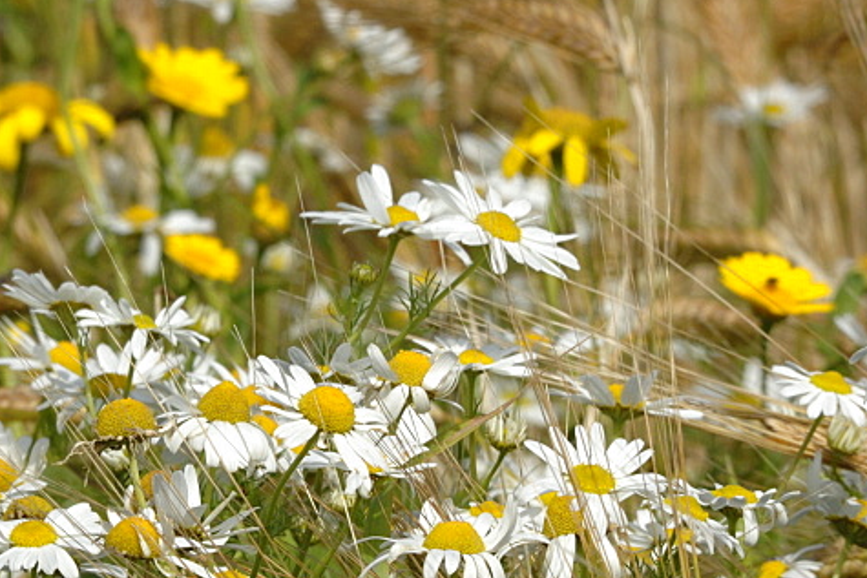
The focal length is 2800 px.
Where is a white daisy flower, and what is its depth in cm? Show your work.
Position in the image: (457, 549)
Endpoints: (367, 540), (515, 546)
Apparent size = sqrt((515 - 367)^2 + (546 - 540)^2) = 148 px
Real size ≈ 4.0 cm
Distance from the camera = focal length * real size / apparent size = 2800 * 4.0 / 148 = 75.7 cm
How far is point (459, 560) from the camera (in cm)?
75.8
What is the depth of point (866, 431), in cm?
88.5
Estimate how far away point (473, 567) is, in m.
0.755
